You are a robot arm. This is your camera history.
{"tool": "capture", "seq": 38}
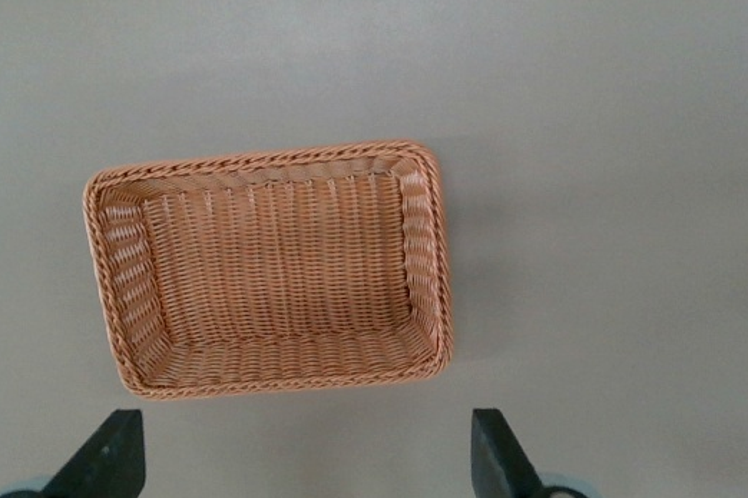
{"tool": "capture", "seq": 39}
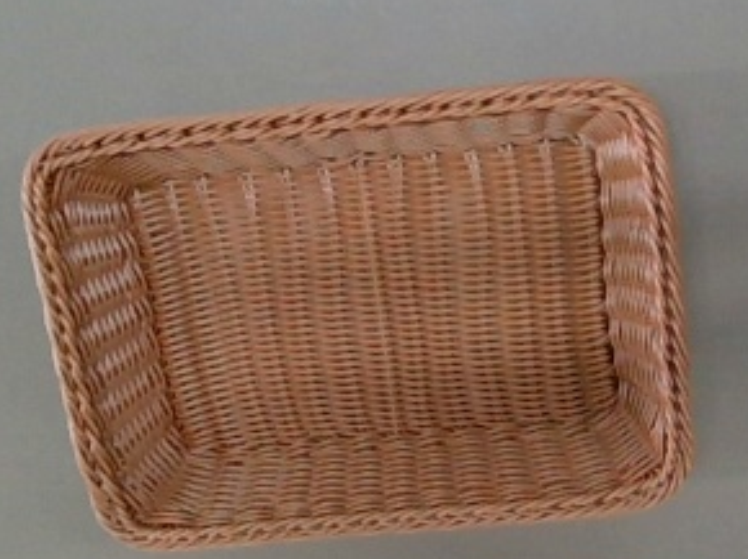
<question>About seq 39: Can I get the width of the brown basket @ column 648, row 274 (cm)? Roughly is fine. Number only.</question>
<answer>24</answer>
